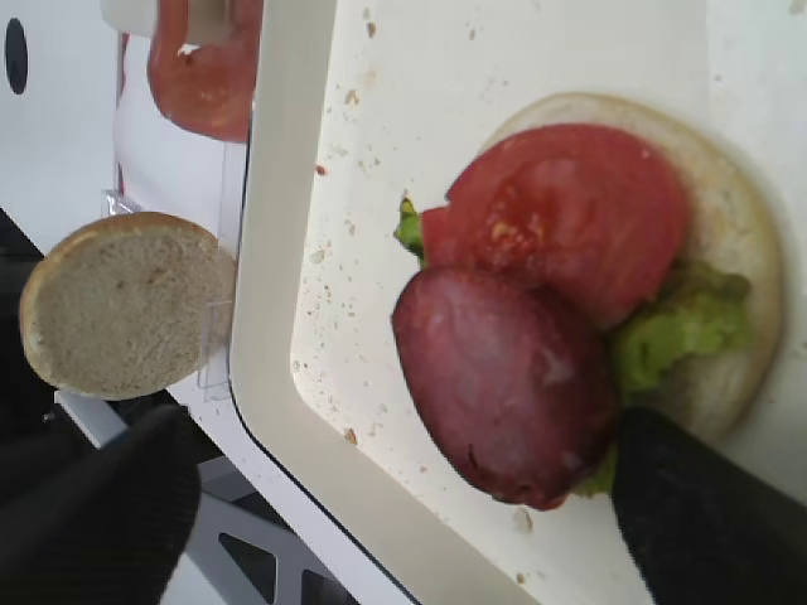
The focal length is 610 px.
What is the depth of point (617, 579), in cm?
16.3
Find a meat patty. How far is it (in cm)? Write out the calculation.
Location: (505, 386)
Opposite edges: (411, 280), (593, 469)
Apparent size = sqrt((593 - 411)^2 + (469 - 280)^2) = 262 px
Real size ≈ 5.8 cm
Distance from the camera = focal length * real size / apparent size = 610 * 5.8 / 262 = 13.5 cm
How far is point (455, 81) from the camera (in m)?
0.181
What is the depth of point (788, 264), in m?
0.126
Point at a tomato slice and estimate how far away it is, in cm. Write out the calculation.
Location: (568, 213)
Opposite edges: (465, 170), (675, 255)
Apparent size = sqrt((675 - 465)^2 + (255 - 170)^2) = 227 px
Real size ≈ 4.9 cm
Distance from the camera = focal length * real size / apparent size = 610 * 4.9 / 227 = 13.2 cm
